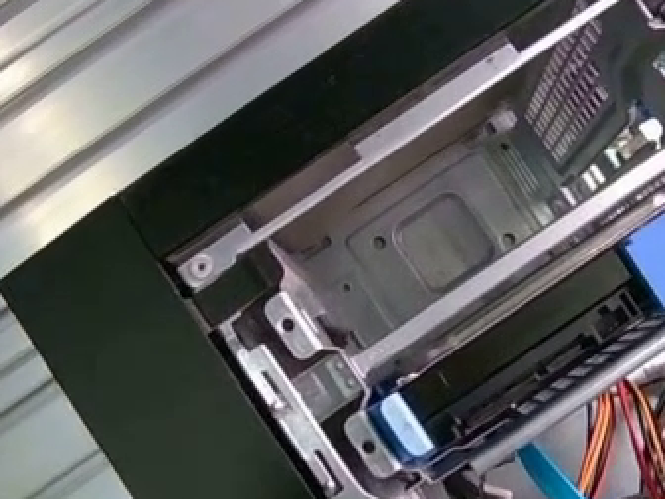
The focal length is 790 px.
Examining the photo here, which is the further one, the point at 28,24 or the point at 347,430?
the point at 28,24

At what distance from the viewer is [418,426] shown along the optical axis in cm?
18.5

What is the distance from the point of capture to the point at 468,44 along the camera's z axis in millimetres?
184

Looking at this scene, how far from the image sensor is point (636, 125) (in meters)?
0.242

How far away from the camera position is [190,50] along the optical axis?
1.240 ft

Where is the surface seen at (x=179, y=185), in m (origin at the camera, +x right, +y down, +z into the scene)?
(-0.035, -0.014, 0.186)

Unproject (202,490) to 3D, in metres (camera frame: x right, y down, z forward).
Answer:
(-0.030, 0.055, 0.177)

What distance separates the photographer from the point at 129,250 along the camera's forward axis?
0.185 meters

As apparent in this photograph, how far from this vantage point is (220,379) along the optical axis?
0.180 m

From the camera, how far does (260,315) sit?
7.64 inches

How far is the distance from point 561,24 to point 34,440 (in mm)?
295

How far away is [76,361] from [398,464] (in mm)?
80

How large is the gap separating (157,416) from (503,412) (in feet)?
0.279

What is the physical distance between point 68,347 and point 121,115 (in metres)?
0.214

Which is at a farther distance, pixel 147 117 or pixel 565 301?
pixel 147 117

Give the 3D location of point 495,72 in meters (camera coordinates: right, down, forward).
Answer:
(0.039, -0.042, 0.188)

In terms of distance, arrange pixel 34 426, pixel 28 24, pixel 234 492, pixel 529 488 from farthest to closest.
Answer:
pixel 28 24
pixel 34 426
pixel 529 488
pixel 234 492

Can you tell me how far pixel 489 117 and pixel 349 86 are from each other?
17.7cm

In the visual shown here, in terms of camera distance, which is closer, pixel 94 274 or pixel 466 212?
pixel 94 274

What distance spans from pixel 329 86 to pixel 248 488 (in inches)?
3.70

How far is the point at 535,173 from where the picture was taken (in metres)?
0.346

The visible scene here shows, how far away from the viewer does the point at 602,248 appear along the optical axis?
0.637 ft

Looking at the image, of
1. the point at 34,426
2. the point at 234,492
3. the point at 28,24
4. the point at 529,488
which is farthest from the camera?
the point at 28,24
